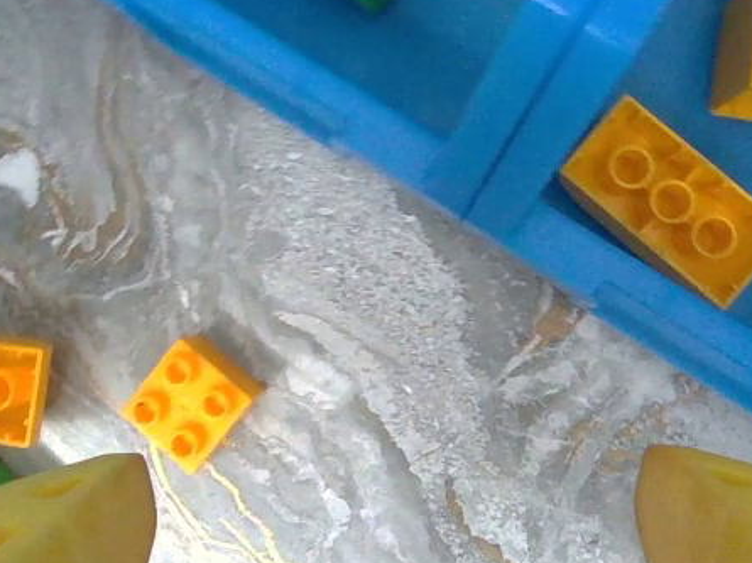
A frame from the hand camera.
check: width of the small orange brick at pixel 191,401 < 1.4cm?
No.

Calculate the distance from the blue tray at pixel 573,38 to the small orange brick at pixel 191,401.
16.0cm.

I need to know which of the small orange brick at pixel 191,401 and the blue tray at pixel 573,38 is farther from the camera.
The small orange brick.

